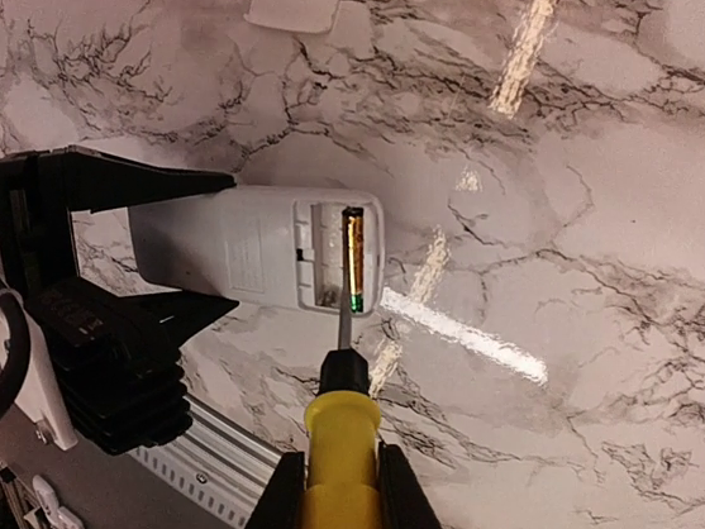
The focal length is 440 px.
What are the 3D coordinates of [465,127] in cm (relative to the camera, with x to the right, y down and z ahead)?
(5.3, -6.3, 19.1)

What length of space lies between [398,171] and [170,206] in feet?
0.360

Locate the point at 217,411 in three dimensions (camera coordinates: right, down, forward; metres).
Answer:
(-0.098, 0.109, 0.297)

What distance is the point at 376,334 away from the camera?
0.777ft

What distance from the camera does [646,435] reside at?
0.202m

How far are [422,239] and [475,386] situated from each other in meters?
0.087

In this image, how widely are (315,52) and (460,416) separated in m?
0.212

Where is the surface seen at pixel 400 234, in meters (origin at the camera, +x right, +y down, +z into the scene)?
(0.024, -0.015, 0.217)

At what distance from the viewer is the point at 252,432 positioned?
0.291 meters

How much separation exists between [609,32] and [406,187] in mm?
125

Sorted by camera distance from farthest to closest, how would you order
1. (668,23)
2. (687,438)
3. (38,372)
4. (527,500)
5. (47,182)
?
(527,500), (687,438), (668,23), (47,182), (38,372)

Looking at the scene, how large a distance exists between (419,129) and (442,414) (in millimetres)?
156

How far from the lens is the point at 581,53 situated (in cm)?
16.4

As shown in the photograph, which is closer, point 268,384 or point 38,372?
point 38,372

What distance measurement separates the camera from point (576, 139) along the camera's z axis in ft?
0.579

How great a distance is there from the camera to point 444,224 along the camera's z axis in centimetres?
20.8

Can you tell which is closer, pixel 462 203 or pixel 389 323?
pixel 462 203

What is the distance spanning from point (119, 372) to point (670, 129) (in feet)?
0.751

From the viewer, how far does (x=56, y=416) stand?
84mm

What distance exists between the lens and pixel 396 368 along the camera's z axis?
239 millimetres

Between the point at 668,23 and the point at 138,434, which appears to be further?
the point at 668,23

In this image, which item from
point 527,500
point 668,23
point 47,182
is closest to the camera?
point 47,182

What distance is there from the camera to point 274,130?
22.2cm
